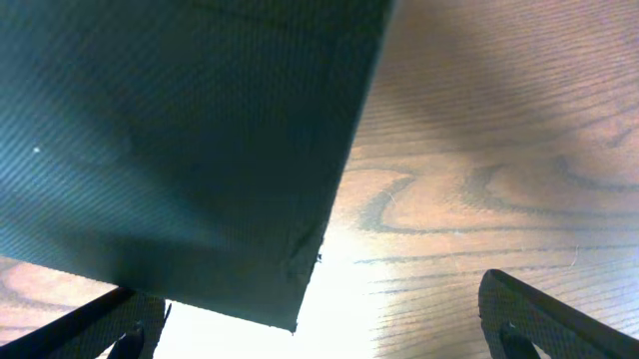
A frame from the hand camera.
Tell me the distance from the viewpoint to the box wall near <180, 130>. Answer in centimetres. It's roughly 6 centimetres from the lens.
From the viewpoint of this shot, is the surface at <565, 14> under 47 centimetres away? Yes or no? yes
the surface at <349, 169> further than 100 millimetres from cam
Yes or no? yes
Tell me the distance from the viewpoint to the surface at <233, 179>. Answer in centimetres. It's roughly 6 centimetres from the lens.
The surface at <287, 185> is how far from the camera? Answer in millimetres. Roughly 61 millimetres from the viewpoint.
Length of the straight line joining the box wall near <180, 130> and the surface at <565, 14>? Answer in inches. approx 14 inches
